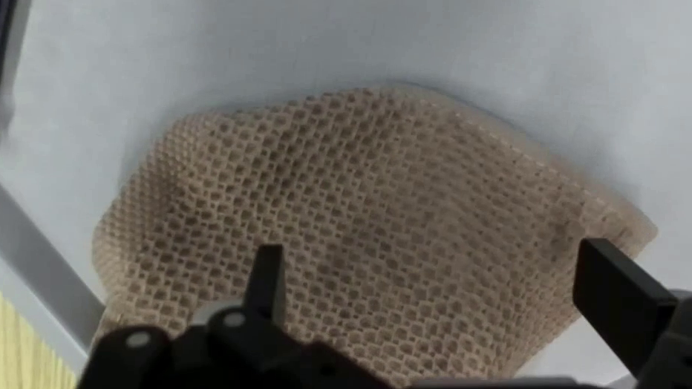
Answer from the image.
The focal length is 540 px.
The z-distance from the camera to the spot at (557,24) is 192 mm.
The spot at (203,151) appears at a camera distance of 184 mm.
For the spot at (106,367) versus the spot at (392,359), the deeper object is the spot at (392,359).
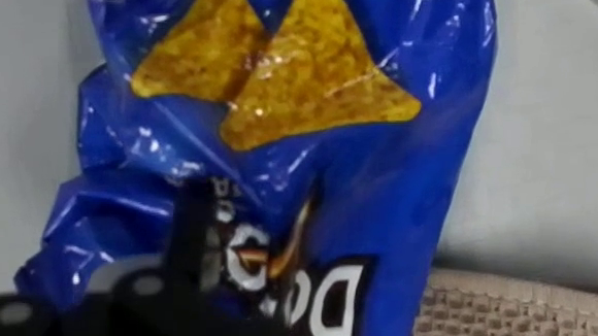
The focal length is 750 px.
The z-distance from the camera to the spot at (418,315) is 231 mm.
The spot at (65,147) appears at a camera distance of 214 mm.
For the spot at (583,199) versus the spot at (334,29), the deeper object is the spot at (583,199).
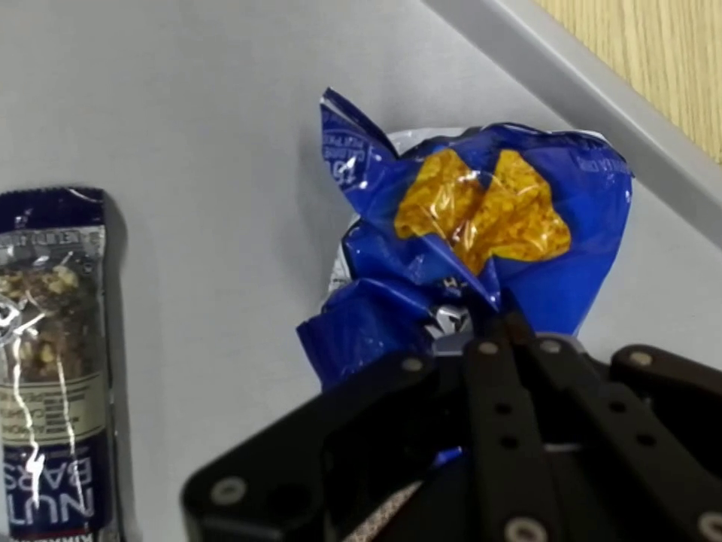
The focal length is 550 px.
The z-distance from the camera to the spot at (618,399) is 96 mm.
The spot at (178,415) appears at a camera distance of 226 mm.
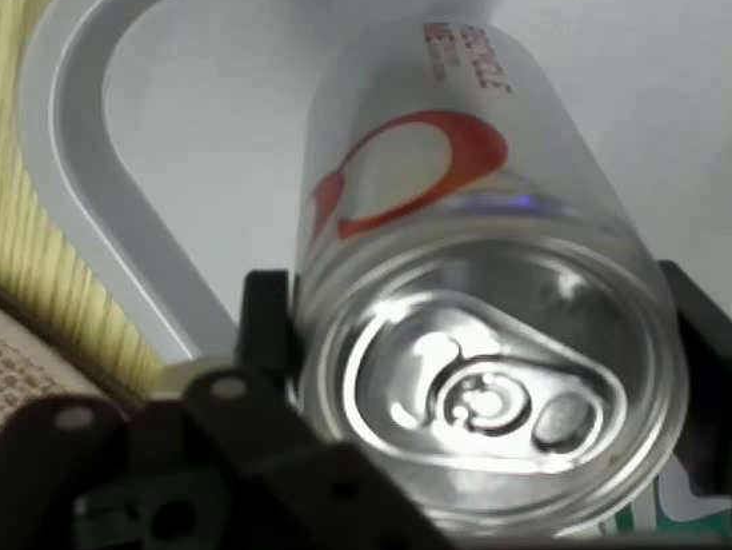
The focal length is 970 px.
The z-distance from the camera to the spot at (128,222) is 271 mm.
The spot at (368,477) appears at a camera distance of 95 mm.
